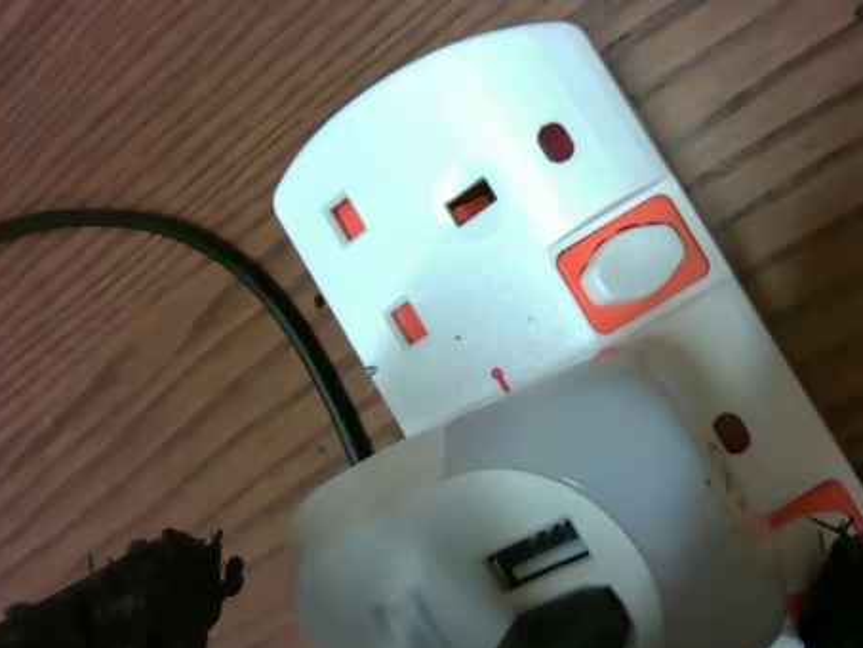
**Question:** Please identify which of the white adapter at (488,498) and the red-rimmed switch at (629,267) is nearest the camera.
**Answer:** Comparing how far the white adapter at (488,498) and the red-rimmed switch at (629,267) are from the camera, the nearer is the white adapter.

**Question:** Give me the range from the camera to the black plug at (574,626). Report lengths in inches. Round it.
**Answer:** Along the camera's viewing axis, the black plug at (574,626) is 3 inches out.

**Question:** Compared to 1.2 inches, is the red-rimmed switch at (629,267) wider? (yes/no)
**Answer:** No.

